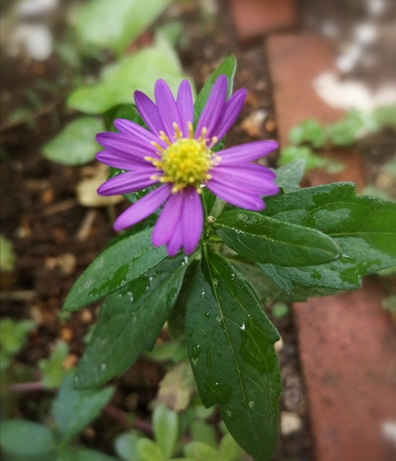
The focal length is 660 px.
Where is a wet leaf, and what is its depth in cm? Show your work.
Position in the image: (129, 322)
Endpoints: (80, 386), (182, 257)
Size in the image = sqrt((182 - 80)**2 + (386 - 257)**2) = 164 px
True size ~ 3.9 cm
Depth = focal length * true size / size in the image = 660 * 3.9 / 164 = 15.7 cm
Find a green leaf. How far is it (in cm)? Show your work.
Position in the image: (199, 106)
Endpoints: (205, 214), (231, 54)
Size in the image = sqrt((231 - 205)**2 + (214 - 54)**2) = 162 px
True size ~ 3.6 cm
Depth = focal length * true size / size in the image = 660 * 3.6 / 162 = 14.7 cm
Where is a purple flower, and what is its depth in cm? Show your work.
Position in the image: (183, 162)
Endpoints: (98, 189), (274, 141)
Size in the image = sqrt((274 - 98)**2 + (189 - 141)**2) = 182 px
True size ~ 3.8 cm
Depth = focal length * true size / size in the image = 660 * 3.8 / 182 = 13.8 cm
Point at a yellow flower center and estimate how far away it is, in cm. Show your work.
Position in the image: (184, 160)
Endpoints: (151, 176), (217, 140)
Size in the image = sqrt((217 - 151)**2 + (176 - 140)**2) = 75 px
True size ~ 1.6 cm
Depth = focal length * true size / size in the image = 660 * 1.6 / 75 = 14.1 cm
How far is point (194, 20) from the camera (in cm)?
25.9
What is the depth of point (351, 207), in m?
0.14
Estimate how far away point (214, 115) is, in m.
0.14
